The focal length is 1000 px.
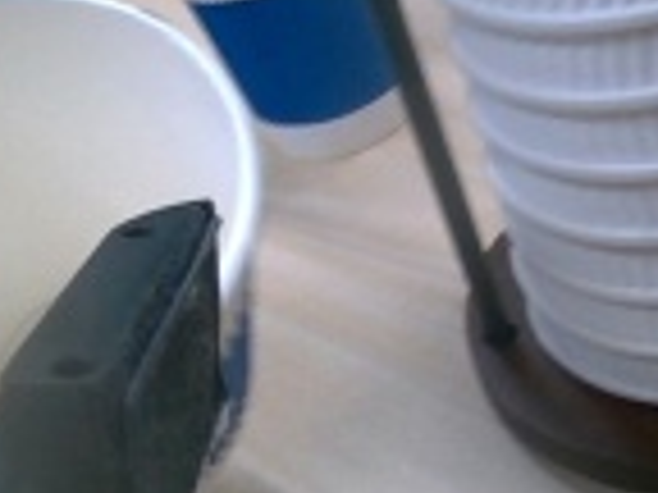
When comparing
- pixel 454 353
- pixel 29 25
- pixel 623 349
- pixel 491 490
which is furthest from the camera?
pixel 454 353

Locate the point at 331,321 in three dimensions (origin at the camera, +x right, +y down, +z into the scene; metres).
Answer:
(0.001, 0.021, 0.282)

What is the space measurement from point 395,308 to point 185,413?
0.189 m

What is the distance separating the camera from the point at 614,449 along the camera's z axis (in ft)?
0.671

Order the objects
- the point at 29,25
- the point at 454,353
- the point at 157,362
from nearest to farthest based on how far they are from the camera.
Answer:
1. the point at 157,362
2. the point at 29,25
3. the point at 454,353

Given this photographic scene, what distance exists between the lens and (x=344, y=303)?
28.6cm

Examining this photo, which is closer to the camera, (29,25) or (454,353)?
(29,25)

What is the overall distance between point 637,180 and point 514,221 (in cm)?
4.1

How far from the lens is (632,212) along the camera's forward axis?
175 mm

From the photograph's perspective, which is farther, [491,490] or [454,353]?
[454,353]

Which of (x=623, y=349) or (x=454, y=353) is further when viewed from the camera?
(x=454, y=353)

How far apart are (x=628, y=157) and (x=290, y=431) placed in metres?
0.123

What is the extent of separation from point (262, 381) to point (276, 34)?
110 millimetres

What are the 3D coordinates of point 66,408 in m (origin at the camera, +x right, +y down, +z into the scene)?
(-0.019, 0.012, 0.073)

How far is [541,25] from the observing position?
15.7cm

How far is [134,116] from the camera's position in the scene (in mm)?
171

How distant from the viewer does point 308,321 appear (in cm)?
28.6

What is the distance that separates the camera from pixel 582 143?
170 millimetres

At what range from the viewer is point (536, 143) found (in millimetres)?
178

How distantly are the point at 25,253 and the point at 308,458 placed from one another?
0.313ft

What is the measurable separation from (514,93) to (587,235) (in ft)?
0.103

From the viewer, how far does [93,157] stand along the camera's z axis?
17.7cm

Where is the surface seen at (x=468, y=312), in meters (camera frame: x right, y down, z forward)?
(0.035, 0.017, 0.249)
